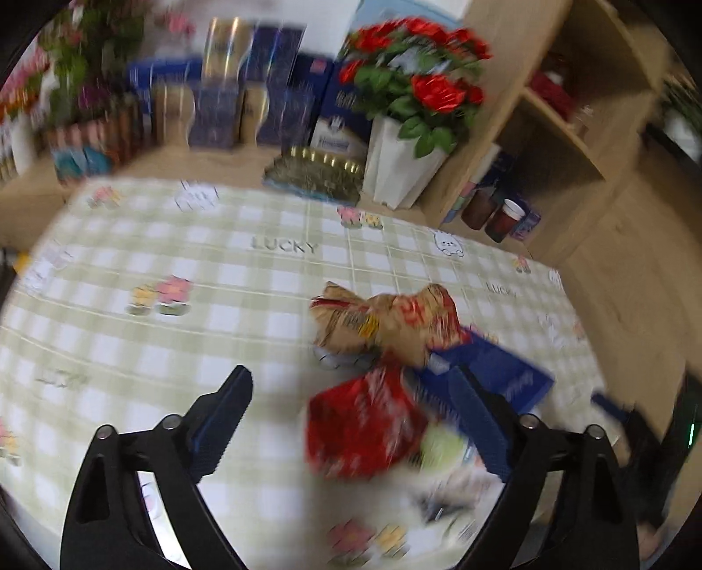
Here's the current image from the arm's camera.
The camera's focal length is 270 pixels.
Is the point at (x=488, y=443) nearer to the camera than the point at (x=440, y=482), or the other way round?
the point at (x=488, y=443)

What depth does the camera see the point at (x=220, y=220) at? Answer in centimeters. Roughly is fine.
Somewhere near 35 centimeters.

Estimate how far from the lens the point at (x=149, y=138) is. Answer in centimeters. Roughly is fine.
Roughly 48 centimeters.

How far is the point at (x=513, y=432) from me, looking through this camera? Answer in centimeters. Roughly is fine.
Around 6 centimeters.

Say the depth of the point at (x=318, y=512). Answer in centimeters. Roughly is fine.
I'd estimate 18 centimeters.

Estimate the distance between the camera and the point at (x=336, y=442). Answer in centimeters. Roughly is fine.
Approximately 17 centimeters.

